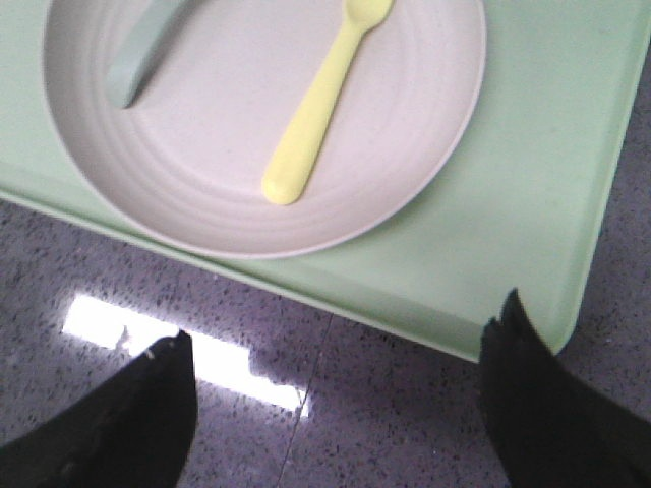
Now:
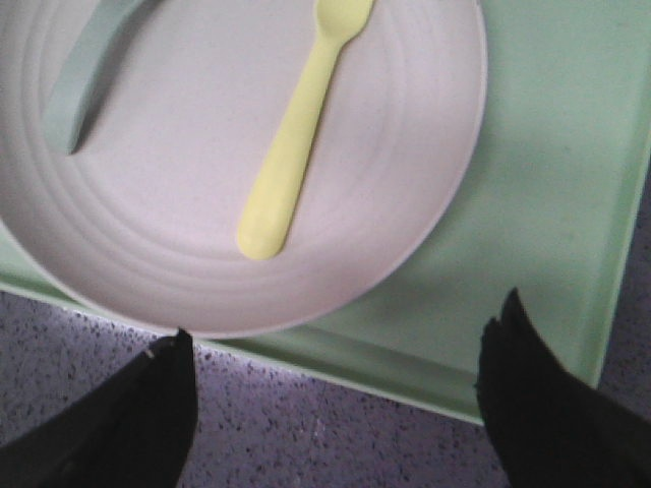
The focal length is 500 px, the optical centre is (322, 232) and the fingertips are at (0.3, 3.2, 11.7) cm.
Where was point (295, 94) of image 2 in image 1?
[321, 69]
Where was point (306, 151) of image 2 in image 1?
[327, 117]
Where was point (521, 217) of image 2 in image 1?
[510, 184]
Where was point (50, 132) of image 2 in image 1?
[110, 89]
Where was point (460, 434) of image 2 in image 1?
[449, 374]
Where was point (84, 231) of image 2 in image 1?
[132, 170]
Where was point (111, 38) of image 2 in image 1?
[168, 18]
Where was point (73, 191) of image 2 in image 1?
[125, 138]
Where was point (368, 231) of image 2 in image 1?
[376, 185]
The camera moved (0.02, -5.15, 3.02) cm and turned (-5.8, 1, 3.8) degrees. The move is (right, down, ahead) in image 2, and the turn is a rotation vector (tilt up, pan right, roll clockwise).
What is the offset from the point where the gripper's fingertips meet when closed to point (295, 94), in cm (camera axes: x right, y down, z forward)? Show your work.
Match in image 1: (321, 69)
Lens distortion: small
Without the rotation = (321, 69) rotated by (5.8, -1, -3.8) degrees = (299, 12)
Shift in y = 12 − 94 = -82 px
Pixels from centre = 12 − 232 = -220 px
Depth = (focal length × move down − pixels from centre × move ahead) / shift = (500 × (-5.15) − (-220) × 3.02) / (-82) = (-2575 − (-664.4)) / (-82) = -1910.6 / (-82) = 23.3 cm
Right of the camera = (x − centre x) × depth / focal length = (295 − 322) × 23.3 / 500 = -1.3 cm
Down from the camera = (y − centre y) × depth / focal length = (94 − 232) × 23.3 / 500 = -6.4 cm
From the fingertips = (right, down, depth) − fingertips = (-1.3, -6.4, 23.3) − (0.3, 3.2, 11.7) = (-1.6, -9.6, 11.6) cm
Would closing now pinch that exact spot? no
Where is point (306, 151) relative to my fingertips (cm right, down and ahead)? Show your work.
Match in image 1: (327, 117)
Lens distortion: small
Without the rotation = (327, 117) rotated by (5.8, -1, -3.8) degrees = (309, 62)
Shift in y = 62 − 151 = -89 px
Pixels from centre = 62 − 232 = -170 px
Depth = (focal length × move down − pixels from centre × move ahead) / shift = (500 × (-5.15) − (-170) × 3.02) / (-89) = (-2575 − (-513.4)) / (-89) = -2061.6 / (-89) = 23.2 cm
Right of the camera = (x − centre x) × depth / focal length = (306 − 322) × 23.2 / 500 = -0.7 cm
Down from the camera = (y − centre y) × depth / focal length = (151 − 232) × 23.2 / 500 = -3.8 cm
From the fingertips = (right, down, depth) − fingertips = (-0.7, -3.8, 23.2) − (0.3, 3.2, 11.7) = (-1.0, -7.0, 11.5) cm
Would closing now pinch that exact spot? no
